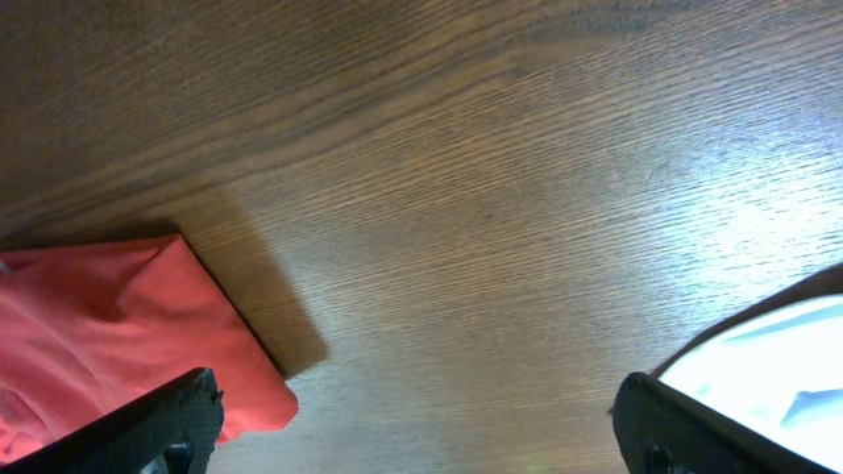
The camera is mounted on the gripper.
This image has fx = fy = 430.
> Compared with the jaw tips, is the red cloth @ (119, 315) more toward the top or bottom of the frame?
top
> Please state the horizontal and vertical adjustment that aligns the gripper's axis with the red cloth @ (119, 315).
153 millimeters to the left / 56 millimeters down
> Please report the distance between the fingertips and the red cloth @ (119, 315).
approx. 195 millimeters
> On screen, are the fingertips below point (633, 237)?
yes
